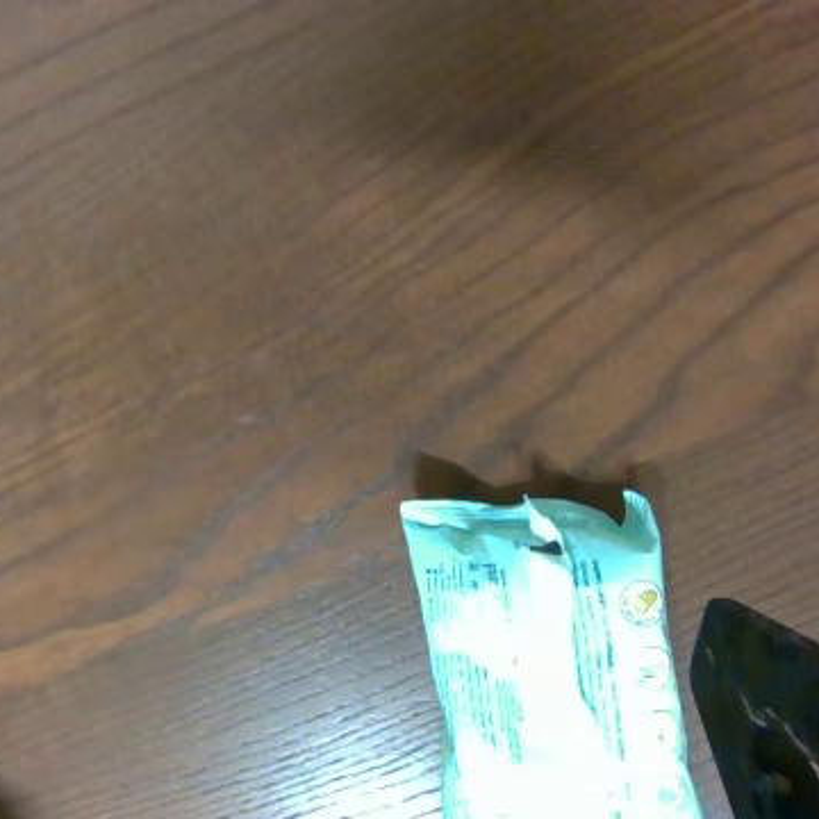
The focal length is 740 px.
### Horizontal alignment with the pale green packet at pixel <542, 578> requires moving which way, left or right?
right

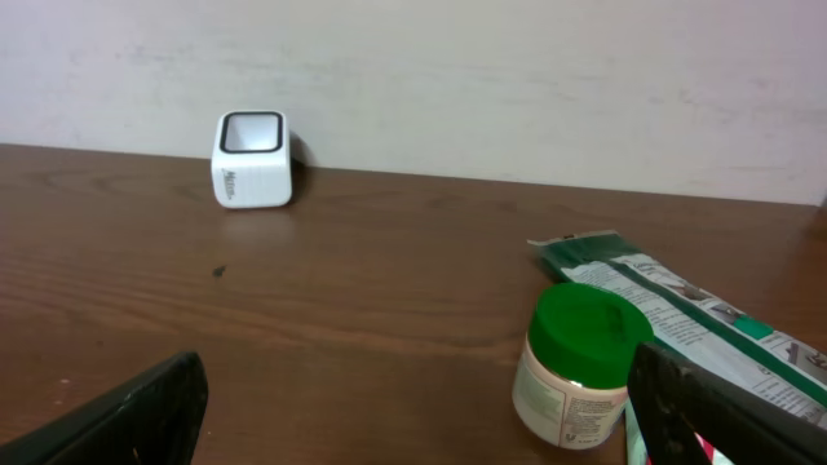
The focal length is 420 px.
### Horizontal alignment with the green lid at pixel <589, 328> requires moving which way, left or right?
right

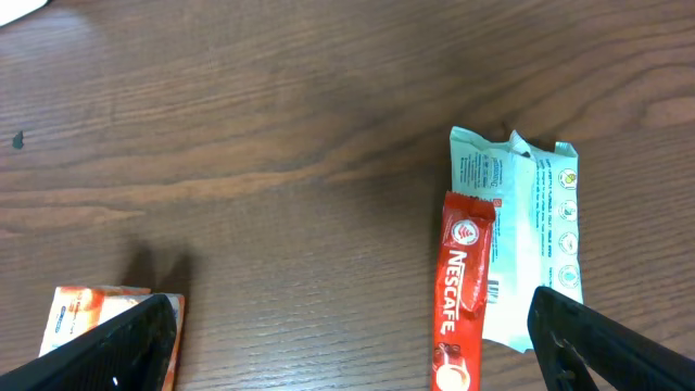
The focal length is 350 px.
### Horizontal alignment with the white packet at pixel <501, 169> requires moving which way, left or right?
right

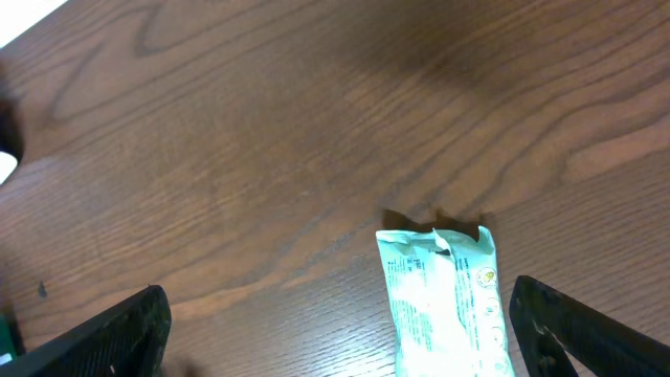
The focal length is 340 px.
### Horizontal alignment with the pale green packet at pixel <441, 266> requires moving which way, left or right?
right

